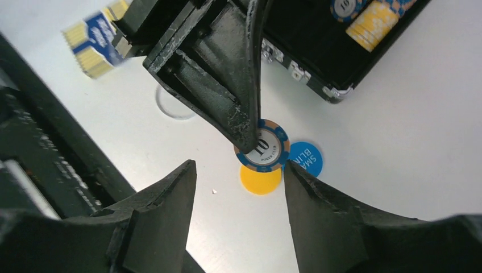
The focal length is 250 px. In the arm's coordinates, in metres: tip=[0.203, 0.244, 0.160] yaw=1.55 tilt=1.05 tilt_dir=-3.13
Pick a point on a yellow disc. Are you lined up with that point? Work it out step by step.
Yellow disc: at (260, 182)
Where the gripper would land if lowered straight down: (247, 169)
Gap right in the image ≈ 0.015 m
Gap up in the image ≈ -0.015 m
Image right, in the arm's axes = (cos(yaw), sin(yaw)) = (cos(1.55), sin(1.55)) = (0.021, 1.000)
Image up, in the arm's axes = (-sin(yaw), cos(yaw)) = (-1.000, 0.021)
Move = gap right × image right + gap up × image up = 0.015 × (0.021, 1.000) + (-0.015) × (-1.000, 0.021) = (0.015, 0.015) m
New position = tip + move = (0.203, 0.244) + (0.015, 0.015) = (0.218, 0.259) m
Distance to move = √(0.015² + 0.015²) = 0.021 m
Lined up (within 0.02 m)? 0.021 ≥ 0.02, so no
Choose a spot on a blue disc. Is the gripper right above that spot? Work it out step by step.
Blue disc: at (305, 154)
Where the gripper would land if lowered straight down: (247, 169)
Gap right in the image ≈ 0.071 m
Gap up in the image ≈ 0.017 m
Image right, in the arm's axes = (cos(yaw), sin(yaw)) = (cos(1.55), sin(1.55)) = (0.021, 1.000)
Image up, in the arm's axes = (-sin(yaw), cos(yaw)) = (-1.000, 0.021)
Move = gap right × image right + gap up × image up = 0.071 × (0.021, 1.000) + 0.017 × (-1.000, 0.021) = (-0.016, 0.071) m
New position = tip + move = (0.203, 0.244) + (-0.016, 0.071) = (0.187, 0.315) m
Distance to move = √((-0.016)² + 0.071²) = 0.073 m
Lined up (within 0.02 m)? 0.073 ≥ 0.02, so no
